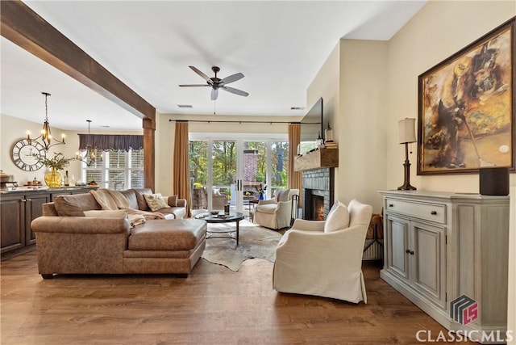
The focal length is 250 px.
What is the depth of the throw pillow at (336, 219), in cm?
233.8
